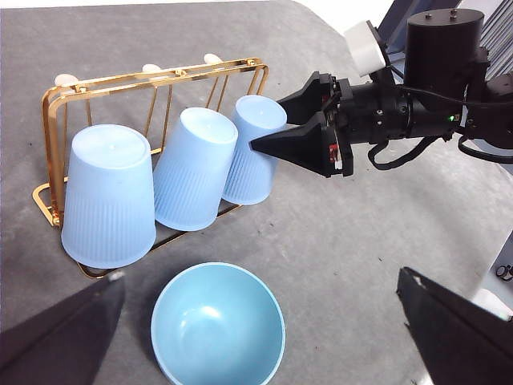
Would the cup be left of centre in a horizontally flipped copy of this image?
No.
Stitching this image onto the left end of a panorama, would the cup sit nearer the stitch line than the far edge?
No.
